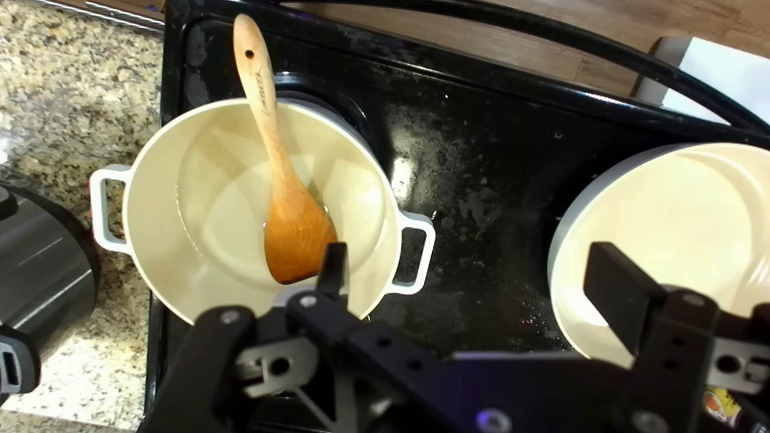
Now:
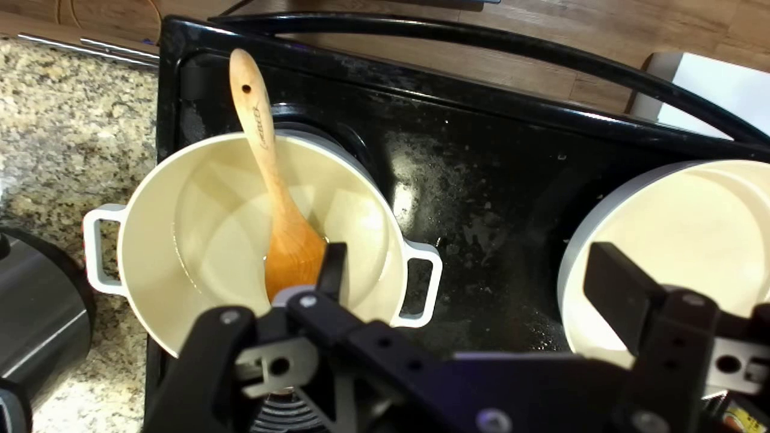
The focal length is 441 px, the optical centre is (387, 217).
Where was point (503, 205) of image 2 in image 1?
[498, 181]
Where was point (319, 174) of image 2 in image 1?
[319, 143]
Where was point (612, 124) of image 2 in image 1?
[610, 104]
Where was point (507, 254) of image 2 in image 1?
[500, 229]
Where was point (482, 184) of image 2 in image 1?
[479, 159]
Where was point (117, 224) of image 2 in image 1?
[121, 185]
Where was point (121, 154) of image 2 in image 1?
[126, 118]
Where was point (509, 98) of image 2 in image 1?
[509, 74]
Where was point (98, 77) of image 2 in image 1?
[104, 40]
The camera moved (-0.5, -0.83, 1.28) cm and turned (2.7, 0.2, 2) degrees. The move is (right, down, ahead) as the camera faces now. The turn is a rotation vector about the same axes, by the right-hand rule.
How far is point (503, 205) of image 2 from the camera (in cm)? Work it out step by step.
Match in image 1: (498, 181)
Lens distortion: small
With the camera's turn undone = (498, 181) rotated by (-2.7, -0.2, -2) degrees = (495, 198)
Shift in x = 495 − 503 = -8 px, too small to triangulate
Estimated depth ≈ 49.6 cm
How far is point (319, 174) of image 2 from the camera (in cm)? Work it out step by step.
Match in image 1: (319, 143)
Lens distortion: small
With the camera's turn undone = (319, 143) rotated by (-2.7, -0.2, -2) degrees = (316, 167)
Shift in y = 167 − 174 = -7 px, too small to triangulate
Estimated depth ≈ 44.5 cm
